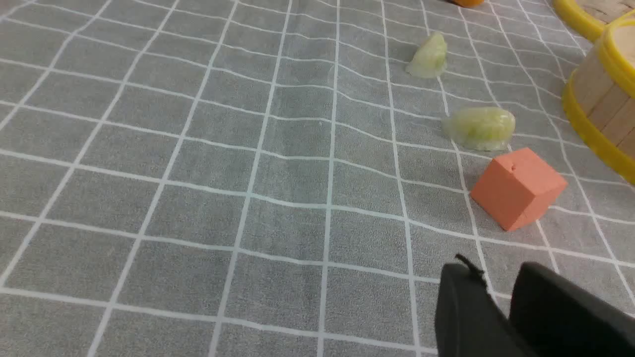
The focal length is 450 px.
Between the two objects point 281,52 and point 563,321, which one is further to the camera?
point 281,52

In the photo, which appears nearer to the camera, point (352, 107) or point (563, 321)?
point (563, 321)

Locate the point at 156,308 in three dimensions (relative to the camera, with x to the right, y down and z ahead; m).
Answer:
(-0.072, 0.055, 0.198)

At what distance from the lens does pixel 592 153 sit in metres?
0.37

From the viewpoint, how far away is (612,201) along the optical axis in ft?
1.09

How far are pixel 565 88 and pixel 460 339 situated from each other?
1.402 feet

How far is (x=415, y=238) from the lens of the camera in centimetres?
26.2

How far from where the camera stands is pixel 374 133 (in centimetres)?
32.2

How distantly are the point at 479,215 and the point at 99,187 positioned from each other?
0.23 metres

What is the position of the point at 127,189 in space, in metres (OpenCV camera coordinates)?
(-0.102, 0.003, 0.239)

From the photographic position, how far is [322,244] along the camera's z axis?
0.24 metres

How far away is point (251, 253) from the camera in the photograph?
22.9cm

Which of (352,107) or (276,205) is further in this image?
(352,107)

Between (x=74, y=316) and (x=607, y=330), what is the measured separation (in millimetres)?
190

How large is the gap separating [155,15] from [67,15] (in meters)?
0.06

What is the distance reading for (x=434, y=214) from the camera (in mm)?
279

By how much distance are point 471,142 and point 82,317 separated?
10.70 inches

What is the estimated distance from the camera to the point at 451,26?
0.49 meters

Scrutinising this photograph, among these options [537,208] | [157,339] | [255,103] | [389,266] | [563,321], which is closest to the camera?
[563,321]

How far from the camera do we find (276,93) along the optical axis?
0.33 metres

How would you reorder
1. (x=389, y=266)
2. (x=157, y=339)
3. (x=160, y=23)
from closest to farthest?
(x=157, y=339), (x=389, y=266), (x=160, y=23)

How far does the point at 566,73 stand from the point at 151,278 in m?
0.46

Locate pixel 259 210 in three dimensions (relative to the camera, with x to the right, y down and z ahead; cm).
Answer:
(-3.4, 1.5, 24.9)
